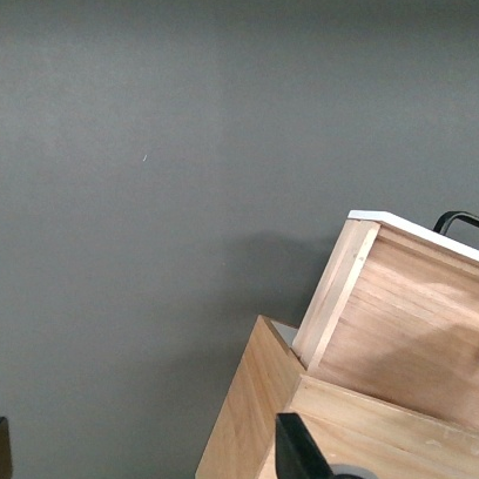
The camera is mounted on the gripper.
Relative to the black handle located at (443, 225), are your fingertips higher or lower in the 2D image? lower
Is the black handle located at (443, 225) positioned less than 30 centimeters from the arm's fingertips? no
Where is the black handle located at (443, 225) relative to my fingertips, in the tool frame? right 27.5 centimeters, up 8.3 centimeters, forward 29.0 centimeters
